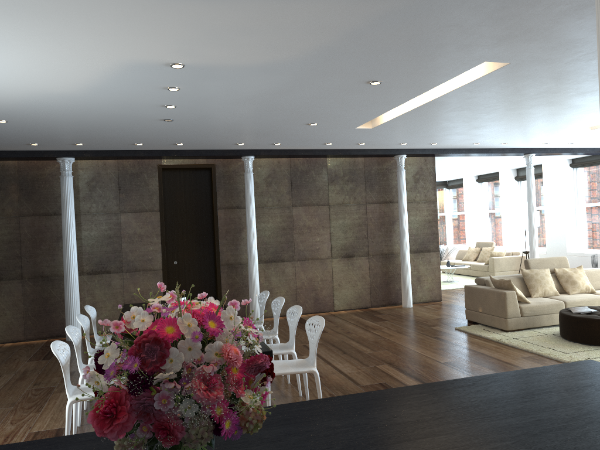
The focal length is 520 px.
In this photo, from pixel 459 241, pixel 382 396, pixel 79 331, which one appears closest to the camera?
pixel 382 396

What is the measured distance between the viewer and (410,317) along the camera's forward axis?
348 inches

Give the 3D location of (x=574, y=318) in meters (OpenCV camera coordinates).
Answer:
(3.41, 1.16, 6.46)

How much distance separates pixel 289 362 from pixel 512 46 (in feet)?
10.6

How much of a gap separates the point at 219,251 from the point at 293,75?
5.03 m

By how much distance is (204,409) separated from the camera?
4.64ft

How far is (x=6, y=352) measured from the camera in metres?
7.59

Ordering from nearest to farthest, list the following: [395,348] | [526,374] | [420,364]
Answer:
[526,374], [420,364], [395,348]

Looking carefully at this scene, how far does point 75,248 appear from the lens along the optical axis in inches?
326

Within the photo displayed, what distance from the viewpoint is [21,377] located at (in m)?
6.16

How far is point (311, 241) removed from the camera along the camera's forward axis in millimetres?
9665

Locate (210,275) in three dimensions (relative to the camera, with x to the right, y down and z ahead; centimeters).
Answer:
(-162, 91, 937)

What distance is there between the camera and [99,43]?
3672mm

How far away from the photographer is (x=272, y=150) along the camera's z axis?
29.7 ft

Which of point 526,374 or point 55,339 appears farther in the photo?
point 55,339

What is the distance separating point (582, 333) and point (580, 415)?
5.25 metres

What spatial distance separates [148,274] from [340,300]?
11.6 ft

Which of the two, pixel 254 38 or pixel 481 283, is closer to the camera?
pixel 254 38

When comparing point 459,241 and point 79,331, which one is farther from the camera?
point 459,241

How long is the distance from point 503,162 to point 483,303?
635 cm

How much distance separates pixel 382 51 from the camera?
13.6ft

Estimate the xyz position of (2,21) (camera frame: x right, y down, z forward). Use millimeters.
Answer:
(-1859, -1266, 3241)

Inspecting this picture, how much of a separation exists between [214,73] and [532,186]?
831 centimetres
